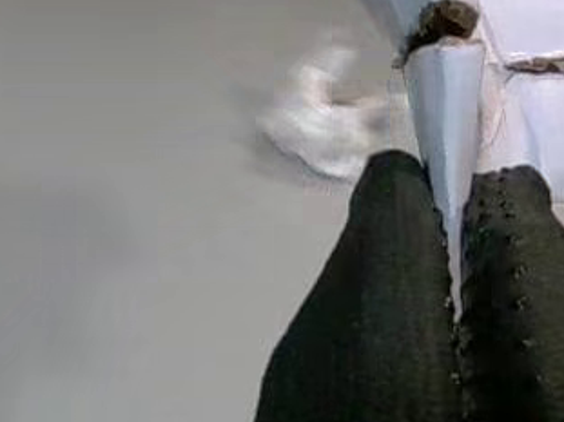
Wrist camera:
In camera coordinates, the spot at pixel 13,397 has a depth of 23.4 cm.
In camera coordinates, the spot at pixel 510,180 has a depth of 8.8 cm.
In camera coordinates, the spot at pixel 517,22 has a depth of 12.1 cm.
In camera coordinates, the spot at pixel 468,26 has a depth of 9.9 cm.
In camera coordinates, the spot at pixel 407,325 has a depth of 6.5 cm.
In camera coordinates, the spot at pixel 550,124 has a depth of 11.6 cm.
